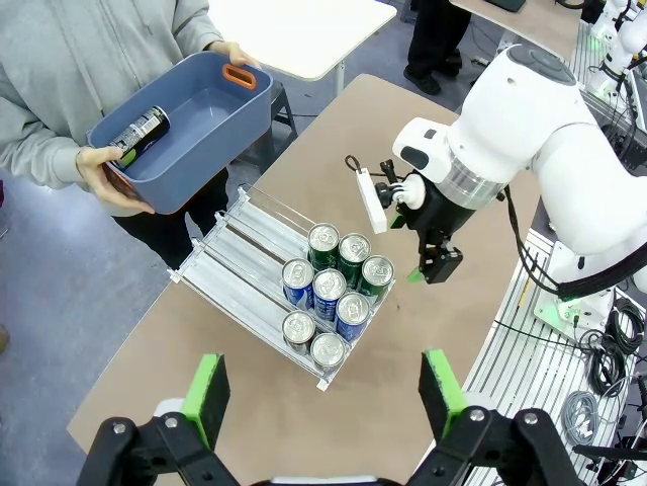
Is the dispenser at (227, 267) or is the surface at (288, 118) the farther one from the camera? The surface at (288, 118)
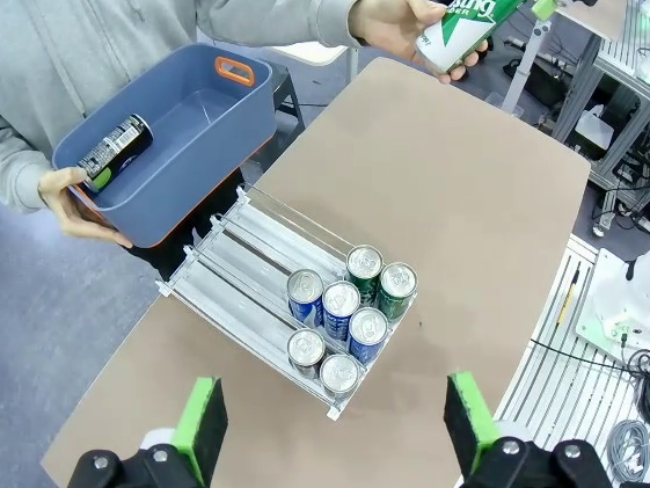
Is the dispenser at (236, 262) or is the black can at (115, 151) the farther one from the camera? The dispenser
